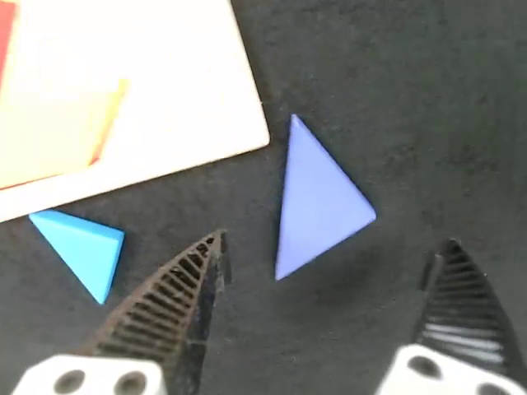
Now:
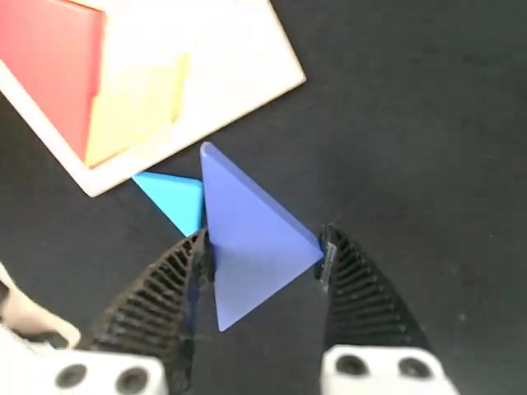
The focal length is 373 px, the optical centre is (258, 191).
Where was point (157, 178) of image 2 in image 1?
[63, 221]
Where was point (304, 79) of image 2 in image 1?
[268, 141]
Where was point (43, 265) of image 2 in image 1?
out of view
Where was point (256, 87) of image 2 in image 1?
[210, 138]
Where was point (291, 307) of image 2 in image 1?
[208, 382]
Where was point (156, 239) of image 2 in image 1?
[55, 286]
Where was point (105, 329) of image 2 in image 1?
on the gripper
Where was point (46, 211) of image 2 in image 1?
out of view
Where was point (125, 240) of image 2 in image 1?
[14, 281]
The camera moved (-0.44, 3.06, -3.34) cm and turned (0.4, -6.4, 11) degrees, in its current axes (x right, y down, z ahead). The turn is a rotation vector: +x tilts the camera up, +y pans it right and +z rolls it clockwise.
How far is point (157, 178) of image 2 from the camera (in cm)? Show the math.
Same point in image 1: (63, 221)
Lens distortion: small
With the camera's turn undone = (63, 221) rotated by (-0.4, 6.4, -11) degrees = (122, 253)
Disparity in y = 253 - 178 = 75 px
Pixels from centre = 253 - 191 = 62 px
Depth = (focal length × move down - pixels from centre × move ahead) / disparity = (373 × 3.06 - 62 × (-3.34)) / 75 = (1141.38 - (-207.08)) / 75 = 1348.46 / 75 = 18.0 cm
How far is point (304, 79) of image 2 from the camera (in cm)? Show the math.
Same point in image 1: (268, 141)
Lens distortion: small
With the camera's turn undone = (268, 141) rotated by (-0.4, 6.4, -11) degrees = (300, 138)
Disparity in y = 138 - 79 = 59 px
Pixels from centre = 138 - 191 = -53 px
Depth = (focal length × move down - pixels from centre × move ahead) / disparity = (373 × 3.06 - (-53) × (-3.34)) / 59 = (1141.38 - 177.02) / 59 = 964.36 / 59 = 16.3 cm
